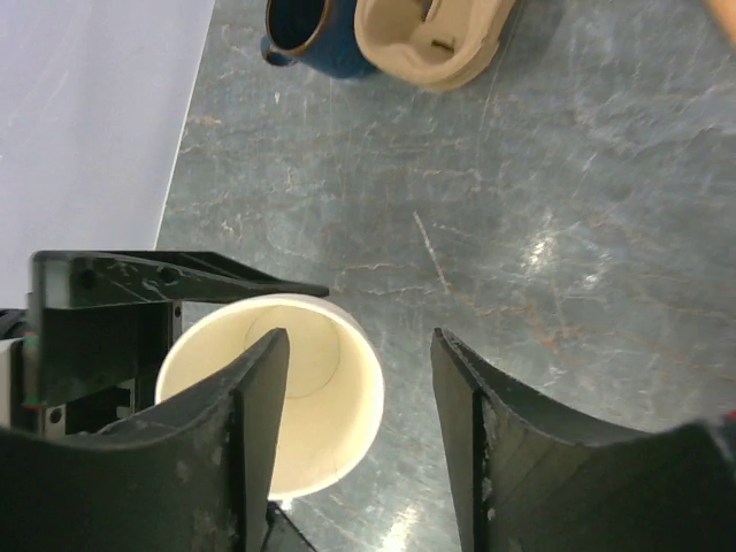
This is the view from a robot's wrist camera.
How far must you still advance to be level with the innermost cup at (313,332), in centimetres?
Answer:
4.9 cm
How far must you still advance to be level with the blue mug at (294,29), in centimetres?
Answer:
29.6 cm
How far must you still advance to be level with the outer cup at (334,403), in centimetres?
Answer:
1.7 cm
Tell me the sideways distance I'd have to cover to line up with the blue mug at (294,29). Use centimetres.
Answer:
left: 5.2 cm
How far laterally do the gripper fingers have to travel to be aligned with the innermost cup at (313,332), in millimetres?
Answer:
left: 25 mm
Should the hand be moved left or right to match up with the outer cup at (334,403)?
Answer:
left
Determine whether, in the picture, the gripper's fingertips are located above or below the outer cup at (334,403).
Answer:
above
